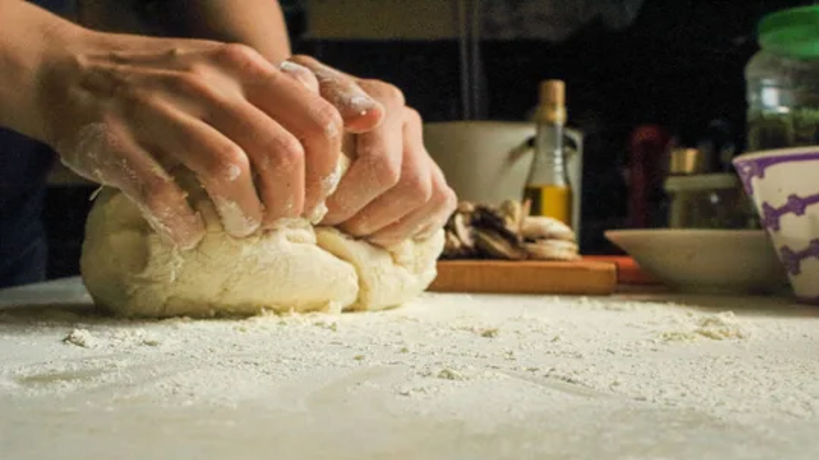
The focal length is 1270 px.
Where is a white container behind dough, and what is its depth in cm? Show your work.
Location: (493, 158)
Edge pixels: (427, 149), (581, 169)
Size in pixels = sqrt((581 - 427)^2 + (169 - 149)^2) = 155 px
Actual size ≈ 17.6 cm
Depth = focal length * actual size / size in pixels = 1270 * 17.6 / 155 = 144.2 cm
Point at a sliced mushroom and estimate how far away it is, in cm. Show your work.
Location: (552, 249)
Edge pixels: (524, 248), (578, 251)
Size in pixels = sqrt((578 - 524)^2 + (251 - 248)^2) = 54 px
Actual size ≈ 5.1 cm
Depth = focal length * actual size / size in pixels = 1270 * 5.1 / 54 = 119.9 cm
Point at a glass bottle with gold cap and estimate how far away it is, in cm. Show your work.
Location: (550, 158)
Edge pixels: (549, 81), (550, 216)
Size in pixels = sqrt((550 - 549)^2 + (216 - 81)^2) = 135 px
Actual size ≈ 14.7 cm
Depth = focal length * actual size / size in pixels = 1270 * 14.7 / 135 = 138.3 cm
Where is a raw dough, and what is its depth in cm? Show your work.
Location: (242, 266)
Edge pixels: (81, 260), (433, 275)
Size in pixels = sqrt((433 - 81)^2 + (275 - 260)^2) = 352 px
Actual size ≈ 26.5 cm
Depth = focal length * actual size / size in pixels = 1270 * 26.5 / 352 = 95.6 cm
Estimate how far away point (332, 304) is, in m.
0.98
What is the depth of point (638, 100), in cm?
158.3
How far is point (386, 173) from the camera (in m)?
0.95
